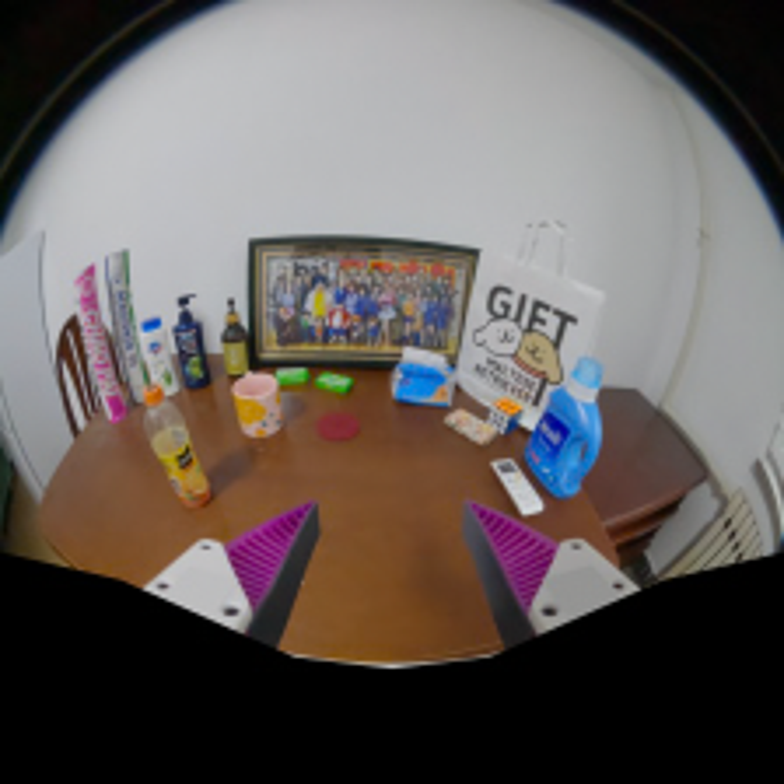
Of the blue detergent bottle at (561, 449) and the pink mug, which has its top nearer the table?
The pink mug is less tall.
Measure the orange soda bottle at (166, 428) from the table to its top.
It's 208 mm tall.
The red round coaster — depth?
I'd say 613 mm.
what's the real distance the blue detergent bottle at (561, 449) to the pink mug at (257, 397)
Around 551 mm.
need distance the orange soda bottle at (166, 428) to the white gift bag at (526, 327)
roughly 678 mm
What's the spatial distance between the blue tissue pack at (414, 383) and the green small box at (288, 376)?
My estimate is 313 mm.
